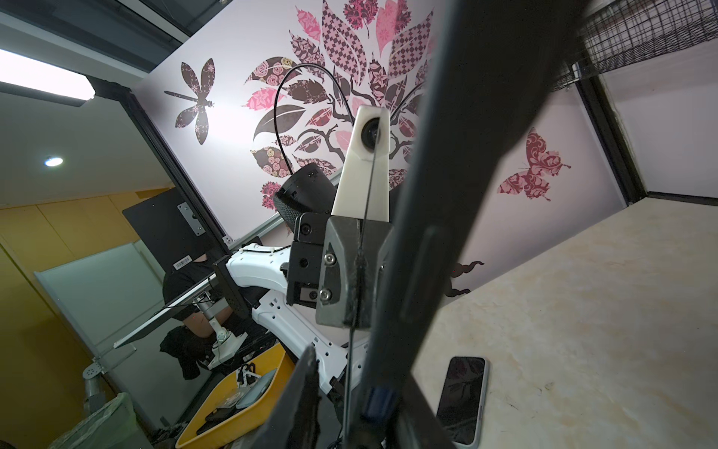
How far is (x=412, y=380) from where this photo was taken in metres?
0.072

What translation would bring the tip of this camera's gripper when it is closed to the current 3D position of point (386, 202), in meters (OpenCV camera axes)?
(0.028, -0.058, 0.084)

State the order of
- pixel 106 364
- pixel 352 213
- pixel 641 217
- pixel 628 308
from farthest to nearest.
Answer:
pixel 106 364
pixel 641 217
pixel 628 308
pixel 352 213

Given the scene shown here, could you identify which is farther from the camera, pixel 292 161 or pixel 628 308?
pixel 292 161

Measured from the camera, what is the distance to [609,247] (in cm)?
54.0

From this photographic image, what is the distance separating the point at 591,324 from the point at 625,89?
51.3cm

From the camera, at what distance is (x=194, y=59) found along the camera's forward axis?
680mm

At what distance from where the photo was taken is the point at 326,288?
0.499 feet

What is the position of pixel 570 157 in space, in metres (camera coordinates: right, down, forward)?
(0.588, -0.138, 0.664)

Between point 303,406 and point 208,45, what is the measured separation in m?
0.846

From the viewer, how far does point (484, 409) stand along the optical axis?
40.9 cm

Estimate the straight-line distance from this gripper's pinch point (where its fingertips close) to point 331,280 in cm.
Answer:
5.8

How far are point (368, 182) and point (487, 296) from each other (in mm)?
596

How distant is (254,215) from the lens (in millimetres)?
743

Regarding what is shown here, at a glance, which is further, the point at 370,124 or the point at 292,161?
the point at 292,161

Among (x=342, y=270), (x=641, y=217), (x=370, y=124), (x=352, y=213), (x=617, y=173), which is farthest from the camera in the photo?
(x=617, y=173)

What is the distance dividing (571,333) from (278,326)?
513 millimetres

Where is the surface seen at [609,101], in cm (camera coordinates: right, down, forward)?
(63.4, -25.2, 60.8)

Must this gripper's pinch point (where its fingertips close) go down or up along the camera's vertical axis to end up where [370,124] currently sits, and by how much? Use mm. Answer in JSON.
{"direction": "up", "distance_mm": 102}

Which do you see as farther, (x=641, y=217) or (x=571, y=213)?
(x=571, y=213)

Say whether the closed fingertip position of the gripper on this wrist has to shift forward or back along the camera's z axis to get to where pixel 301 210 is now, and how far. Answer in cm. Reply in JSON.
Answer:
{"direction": "forward", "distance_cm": 15.3}

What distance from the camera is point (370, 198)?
0.582ft

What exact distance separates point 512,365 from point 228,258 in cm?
53.9

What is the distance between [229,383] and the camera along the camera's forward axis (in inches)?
35.43

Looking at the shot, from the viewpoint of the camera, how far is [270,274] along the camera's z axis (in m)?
0.389

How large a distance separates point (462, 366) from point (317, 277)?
0.461 meters

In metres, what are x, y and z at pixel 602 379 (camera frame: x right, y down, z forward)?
(0.360, 0.222, 0.357)
